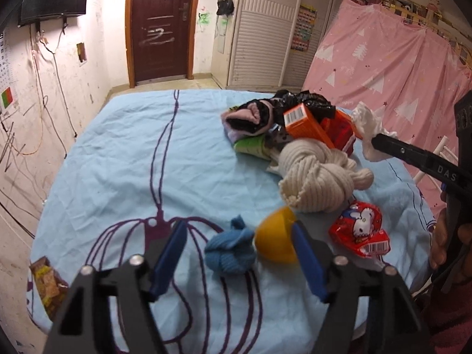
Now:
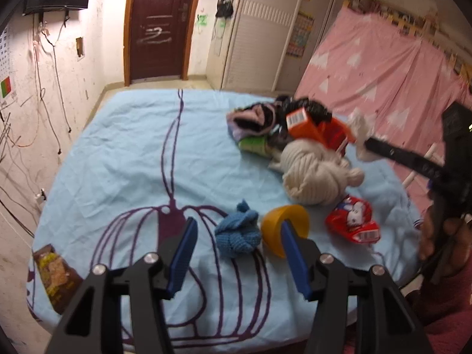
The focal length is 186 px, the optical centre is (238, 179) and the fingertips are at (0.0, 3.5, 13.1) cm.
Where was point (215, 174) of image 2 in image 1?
[207, 181]
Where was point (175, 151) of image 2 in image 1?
[166, 157]
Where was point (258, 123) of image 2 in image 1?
[253, 122]
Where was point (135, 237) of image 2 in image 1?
[122, 251]
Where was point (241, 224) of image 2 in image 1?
[236, 244]
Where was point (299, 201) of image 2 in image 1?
[298, 210]
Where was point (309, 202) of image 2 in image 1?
[310, 210]
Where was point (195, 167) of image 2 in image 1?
[186, 174]
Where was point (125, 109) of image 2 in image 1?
[118, 114]
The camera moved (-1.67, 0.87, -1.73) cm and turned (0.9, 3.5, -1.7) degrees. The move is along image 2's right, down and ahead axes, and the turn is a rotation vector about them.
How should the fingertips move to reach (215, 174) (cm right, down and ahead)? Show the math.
In image 1: (207, 181)
Lens distortion: small
Corrected for the turn = (207, 181) rotated by (-0.9, -3.5, 1.7) degrees = (195, 183)
Shift in x = 195 - 215 = -20 px
Pixels from centre = 195 - 238 = -43 px
Depth = (focal length * move right - pixels from centre * move ahead) / shift = (186 * (-1.67) - (-43) * (-1.73)) / (-20) = (-310.62 - 74.39) / (-20) = -385.01 / (-20) = 19.3 cm
Right of the camera = (x - centre x) * depth / focal length = (215 - 238) * 19.3 / 186 = -2.4 cm
Down from the camera = (y - centre y) * depth / focal length = (174 - 179) * 19.3 / 186 = -0.5 cm
Offset = (right, down, depth) - fingertips = (-2.4, -0.5, 19.3) - (0.0, 3.5, 13.1) = (-2.4, -4.0, 6.2) cm
Would closing now pinch that exact spot? no
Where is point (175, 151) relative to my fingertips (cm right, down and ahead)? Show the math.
In image 1: (166, 157)
Lens distortion: small
Corrected for the turn = (166, 157) rotated by (-0.9, -3.5, 1.7) degrees = (153, 157)
Shift in x = 153 - 175 = -22 px
Pixels from centre = 153 - 238 = -85 px
Depth = (focal length * move right - pixels from centre * move ahead) / shift = (186 * (-1.67) - (-85) * (-1.73)) / (-22) = (-310.62 - 147.05) / (-22) = -457.67 / (-22) = 20.8 cm
Right of the camera ~ -7.3 cm
Down from the camera ~ -3.3 cm
Offset = (right, down, depth) - fingertips = (-7.3, -3.3, 20.8) - (0.0, 3.5, 13.1) = (-7.3, -6.8, 7.7) cm
Would closing now pinch that exact spot? no
